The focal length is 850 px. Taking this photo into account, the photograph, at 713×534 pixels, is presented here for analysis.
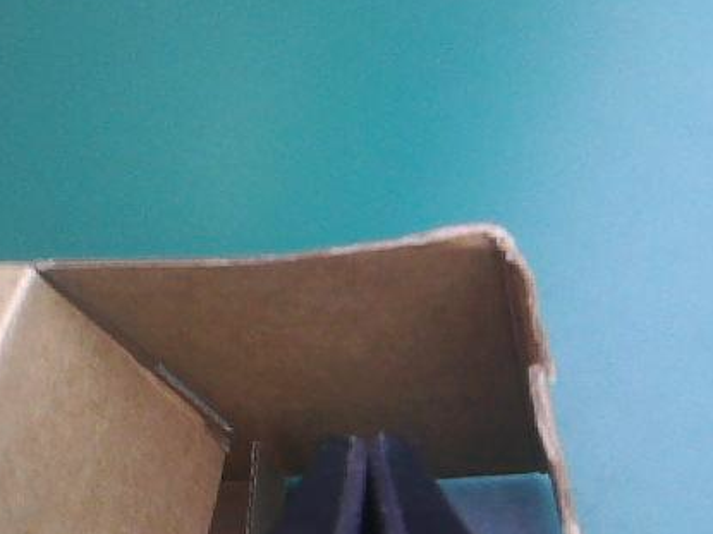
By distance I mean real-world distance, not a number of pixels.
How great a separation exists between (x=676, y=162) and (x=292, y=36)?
198 millimetres

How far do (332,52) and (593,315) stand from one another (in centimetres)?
18.6

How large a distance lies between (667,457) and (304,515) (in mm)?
262

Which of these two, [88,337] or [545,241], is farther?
[545,241]

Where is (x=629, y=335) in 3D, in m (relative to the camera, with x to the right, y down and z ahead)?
(0.109, 0.028, 0.341)

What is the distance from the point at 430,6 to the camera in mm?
426

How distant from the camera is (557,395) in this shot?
0.338 metres

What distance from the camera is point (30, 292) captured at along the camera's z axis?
0.597 feet

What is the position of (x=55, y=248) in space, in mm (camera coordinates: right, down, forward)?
(-148, -9, 420)

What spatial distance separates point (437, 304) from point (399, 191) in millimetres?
187

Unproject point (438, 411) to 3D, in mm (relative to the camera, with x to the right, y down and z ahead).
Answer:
(26, 46, 271)

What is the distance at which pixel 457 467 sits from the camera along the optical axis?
0.323 meters

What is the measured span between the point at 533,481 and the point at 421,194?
0.135 metres

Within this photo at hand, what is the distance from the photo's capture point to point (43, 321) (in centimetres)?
18.7

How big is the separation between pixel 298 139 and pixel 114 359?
216mm

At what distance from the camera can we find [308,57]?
1.412ft

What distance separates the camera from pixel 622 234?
358 millimetres

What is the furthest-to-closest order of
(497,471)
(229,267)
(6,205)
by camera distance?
(6,205), (497,471), (229,267)

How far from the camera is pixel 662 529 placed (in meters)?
0.312

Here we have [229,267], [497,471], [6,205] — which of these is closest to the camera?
[229,267]

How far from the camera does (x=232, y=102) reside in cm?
43.0

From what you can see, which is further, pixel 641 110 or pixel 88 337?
pixel 641 110
